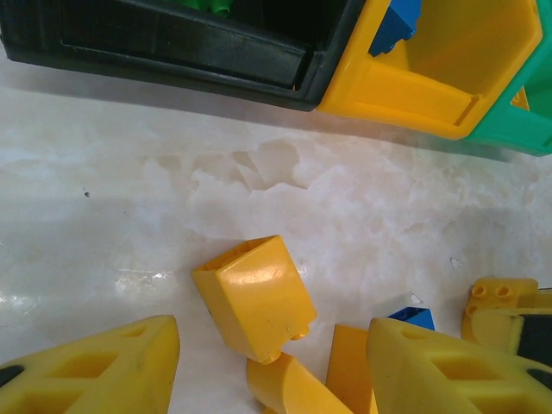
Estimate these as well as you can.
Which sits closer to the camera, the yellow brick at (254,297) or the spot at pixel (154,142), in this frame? yellow brick at (254,297)
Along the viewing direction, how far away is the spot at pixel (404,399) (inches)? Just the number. 2.8
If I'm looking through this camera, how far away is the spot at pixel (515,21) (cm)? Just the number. 18.8
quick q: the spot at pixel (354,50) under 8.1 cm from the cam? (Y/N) N
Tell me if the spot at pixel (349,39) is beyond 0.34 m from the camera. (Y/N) N
